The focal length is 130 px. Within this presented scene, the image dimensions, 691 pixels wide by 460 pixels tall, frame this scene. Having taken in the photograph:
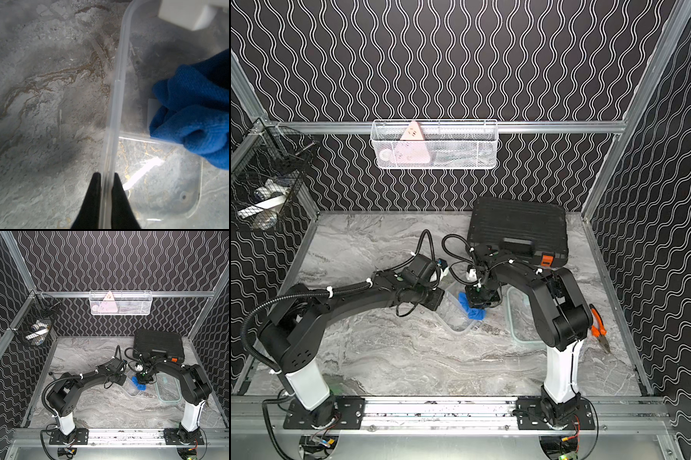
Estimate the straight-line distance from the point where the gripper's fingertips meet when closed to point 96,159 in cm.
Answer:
4.4

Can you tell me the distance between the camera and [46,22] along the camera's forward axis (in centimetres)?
12.8

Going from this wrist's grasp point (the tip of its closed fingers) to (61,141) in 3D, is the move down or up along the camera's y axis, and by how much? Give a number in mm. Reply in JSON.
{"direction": "up", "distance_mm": 20}

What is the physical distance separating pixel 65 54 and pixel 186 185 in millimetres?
199

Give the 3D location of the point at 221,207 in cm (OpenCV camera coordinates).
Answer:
(13.3, 10.8, 17.3)

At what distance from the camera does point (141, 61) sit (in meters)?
0.15

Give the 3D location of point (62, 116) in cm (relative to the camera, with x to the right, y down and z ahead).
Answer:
(-5.5, 0.2, 13.0)

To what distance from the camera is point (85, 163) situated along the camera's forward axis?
136mm

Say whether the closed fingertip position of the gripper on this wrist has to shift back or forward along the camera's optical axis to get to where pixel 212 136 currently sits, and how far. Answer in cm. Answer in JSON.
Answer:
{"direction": "back", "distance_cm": 2.0}

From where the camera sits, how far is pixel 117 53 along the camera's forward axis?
141 mm

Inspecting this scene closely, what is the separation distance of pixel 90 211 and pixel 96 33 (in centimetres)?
15.0

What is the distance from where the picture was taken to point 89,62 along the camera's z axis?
0.452 feet

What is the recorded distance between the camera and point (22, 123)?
0.12 m

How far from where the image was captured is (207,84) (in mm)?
85

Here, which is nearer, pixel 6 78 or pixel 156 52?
pixel 6 78

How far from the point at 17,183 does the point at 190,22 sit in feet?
0.63

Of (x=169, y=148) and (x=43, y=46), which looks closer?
(x=43, y=46)

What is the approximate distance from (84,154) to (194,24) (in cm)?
13.7

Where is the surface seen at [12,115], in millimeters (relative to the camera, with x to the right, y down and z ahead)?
(-100, 1, 120)

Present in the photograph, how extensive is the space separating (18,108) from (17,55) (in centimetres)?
5.0

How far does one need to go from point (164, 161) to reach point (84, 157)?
0.305ft

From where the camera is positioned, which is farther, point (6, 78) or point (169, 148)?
point (169, 148)

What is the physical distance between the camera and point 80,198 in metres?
0.13

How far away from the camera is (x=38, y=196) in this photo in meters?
0.12

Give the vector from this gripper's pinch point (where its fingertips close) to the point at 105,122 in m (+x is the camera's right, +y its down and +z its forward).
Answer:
(-0.004, -0.038, 0.044)
